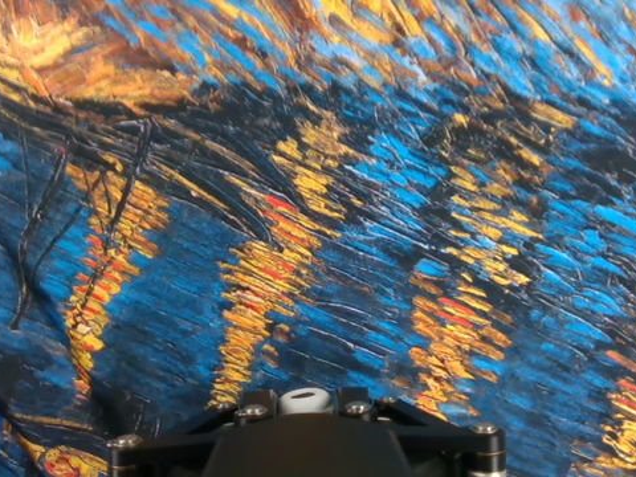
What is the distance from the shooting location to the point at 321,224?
1.482 ft

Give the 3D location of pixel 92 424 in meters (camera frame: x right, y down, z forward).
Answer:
(-0.168, 0.139, 0.443)

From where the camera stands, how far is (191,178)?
45.2 cm

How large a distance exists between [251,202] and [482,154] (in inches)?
6.99

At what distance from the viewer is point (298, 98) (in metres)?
0.452

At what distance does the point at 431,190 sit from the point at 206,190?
0.557 ft

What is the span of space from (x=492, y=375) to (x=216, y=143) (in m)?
0.268

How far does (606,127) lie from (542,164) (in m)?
0.054

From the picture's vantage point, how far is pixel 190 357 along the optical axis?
1.471 feet

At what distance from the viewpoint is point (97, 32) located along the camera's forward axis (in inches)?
17.85

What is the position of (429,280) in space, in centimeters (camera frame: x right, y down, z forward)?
(8.4, 3.1, 44.9)

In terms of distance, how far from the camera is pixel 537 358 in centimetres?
44.5

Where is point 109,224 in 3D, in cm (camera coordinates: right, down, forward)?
(-15.8, -1.0, 45.1)

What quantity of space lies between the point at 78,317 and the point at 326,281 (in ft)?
0.612

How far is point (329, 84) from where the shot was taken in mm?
453

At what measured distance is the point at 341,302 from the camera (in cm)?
45.0

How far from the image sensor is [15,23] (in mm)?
454

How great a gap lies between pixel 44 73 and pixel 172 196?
0.440ft
